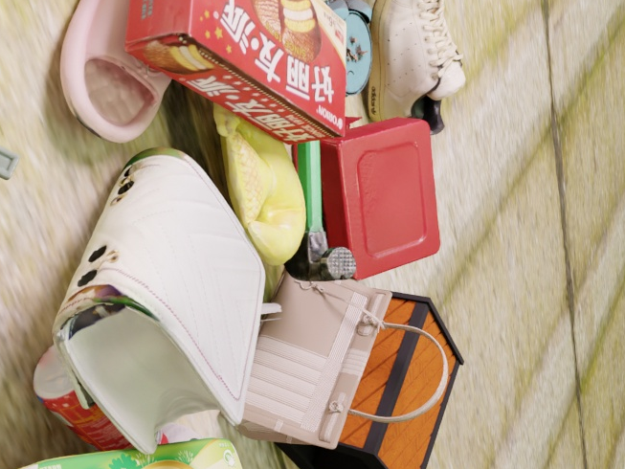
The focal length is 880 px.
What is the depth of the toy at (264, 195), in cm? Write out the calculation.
Edge pixels: (238, 116), (276, 266)
Physical span ~ 14.0 cm
Span in pixels = sqrt((276 - 238)**2 + (266 - 116)**2) = 155 px
Distance = focal length * physical span / span in pixels = 880 * 14.0 / 155 = 79.5 cm
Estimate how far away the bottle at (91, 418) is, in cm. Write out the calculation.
Edge pixels: (47, 348), (124, 448)
Physical span ~ 9.8 cm
Span in pixels = sqrt((124 - 47)**2 + (448 - 348)**2) = 126 px
Distance = focal length * physical span / span in pixels = 880 * 9.8 / 126 = 68.4 cm
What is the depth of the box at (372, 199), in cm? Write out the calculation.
Edge pixels: (363, 125), (363, 279)
Physical span ~ 16.5 cm
Span in pixels = 279 - 125 = 154 px
Distance = focal length * physical span / span in pixels = 880 * 16.5 / 154 = 94.3 cm
